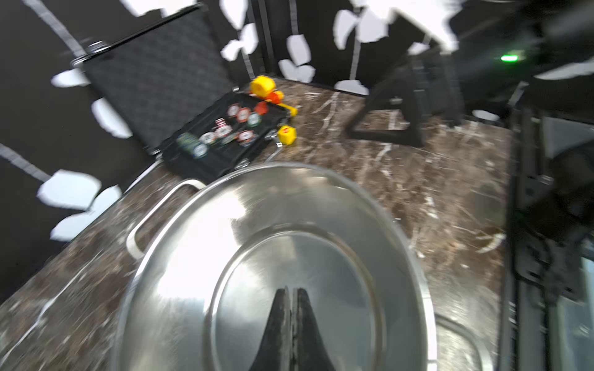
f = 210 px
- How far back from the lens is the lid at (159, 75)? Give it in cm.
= 46.6
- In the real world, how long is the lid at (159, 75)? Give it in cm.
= 27.7
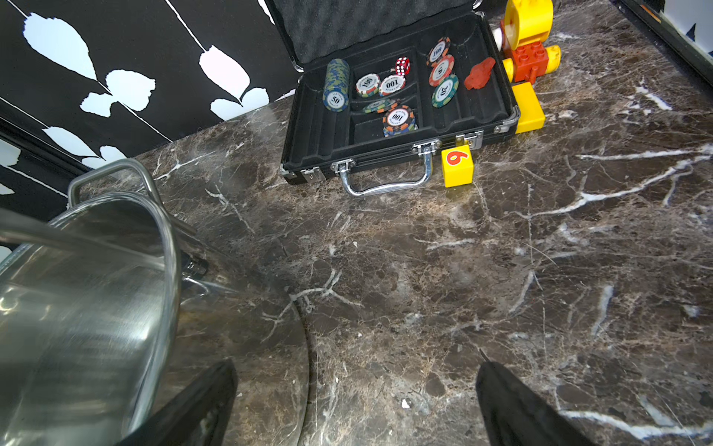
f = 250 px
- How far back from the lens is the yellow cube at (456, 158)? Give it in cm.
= 25.5
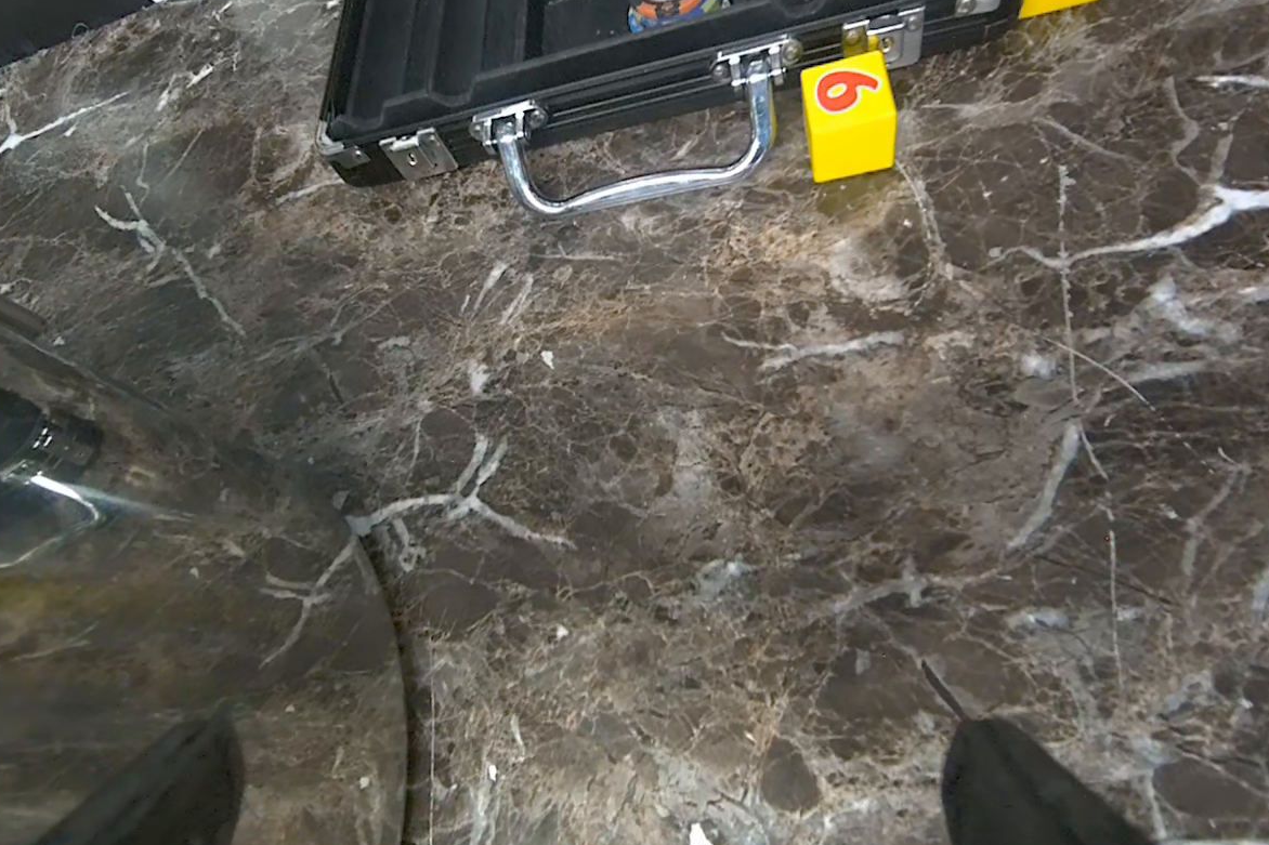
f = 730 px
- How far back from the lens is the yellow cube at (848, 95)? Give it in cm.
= 24.6
